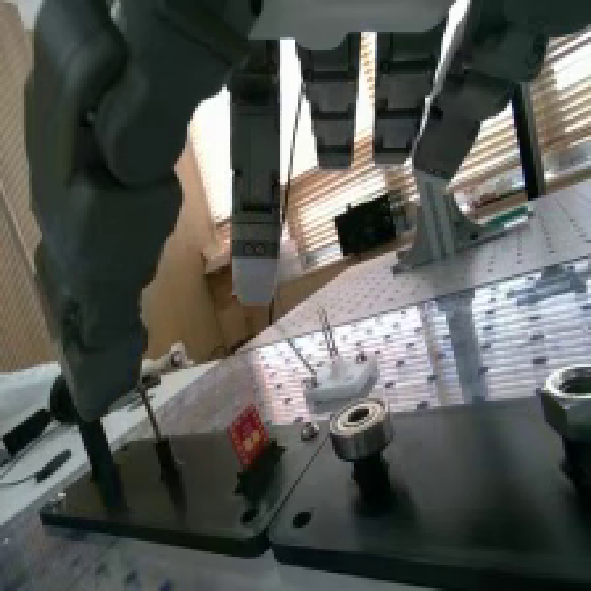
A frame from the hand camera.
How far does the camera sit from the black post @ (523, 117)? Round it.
64 in

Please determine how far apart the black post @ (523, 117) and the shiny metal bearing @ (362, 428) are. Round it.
76 in

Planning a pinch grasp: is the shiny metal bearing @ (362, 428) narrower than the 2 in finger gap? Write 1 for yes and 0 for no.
1

